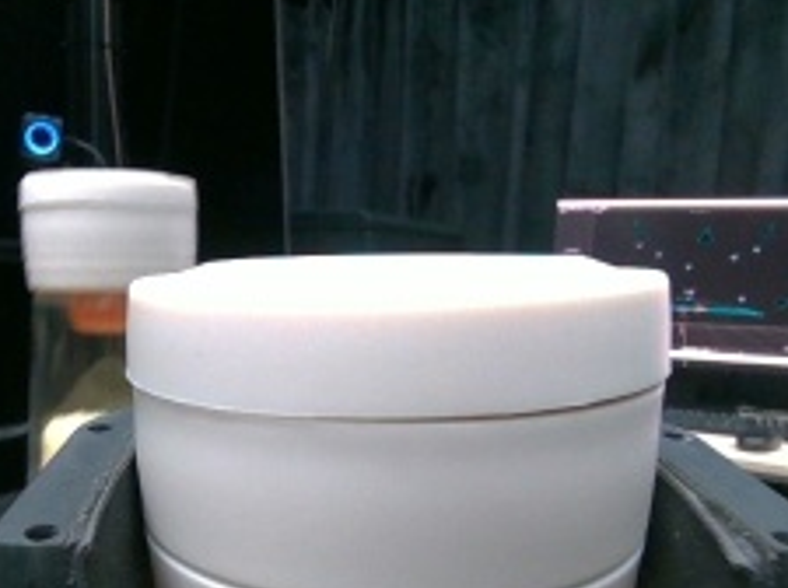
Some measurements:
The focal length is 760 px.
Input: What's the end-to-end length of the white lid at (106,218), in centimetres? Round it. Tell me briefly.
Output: 6 centimeters.
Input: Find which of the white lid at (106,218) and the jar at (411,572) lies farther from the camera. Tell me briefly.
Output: the white lid
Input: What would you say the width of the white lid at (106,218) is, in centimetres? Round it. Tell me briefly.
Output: Around 4 centimeters across.
